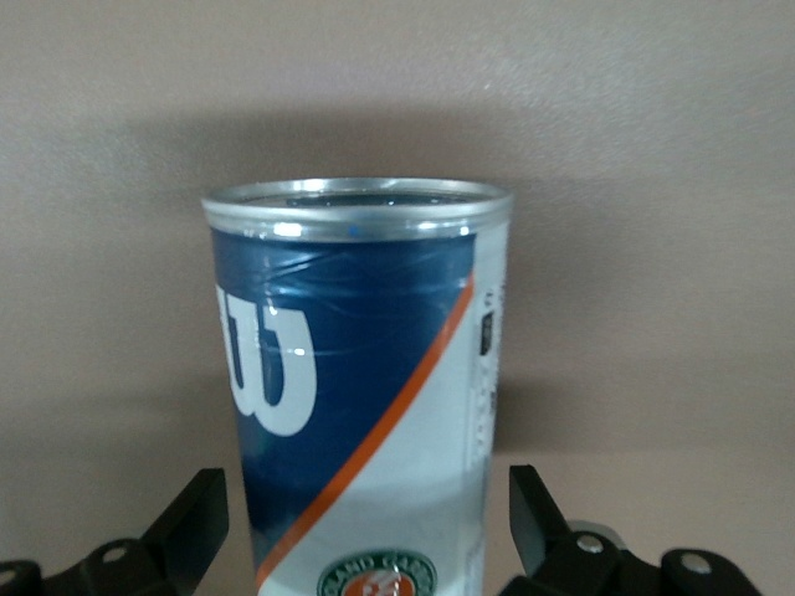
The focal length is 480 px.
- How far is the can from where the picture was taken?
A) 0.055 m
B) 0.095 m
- B
